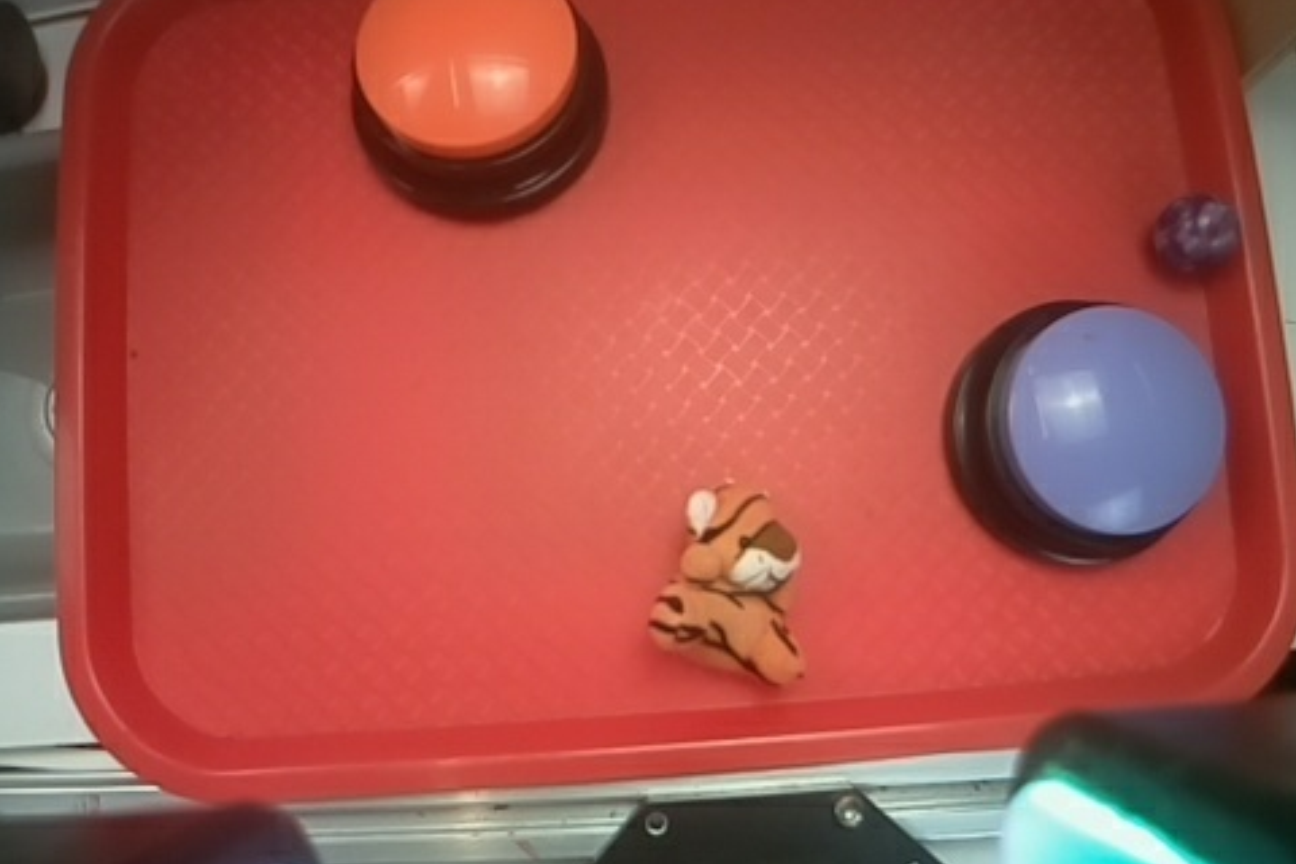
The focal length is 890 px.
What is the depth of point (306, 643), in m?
0.28
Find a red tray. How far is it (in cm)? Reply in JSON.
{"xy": [160, 363], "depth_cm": 28.9}
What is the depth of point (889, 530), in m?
0.29
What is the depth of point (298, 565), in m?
0.29
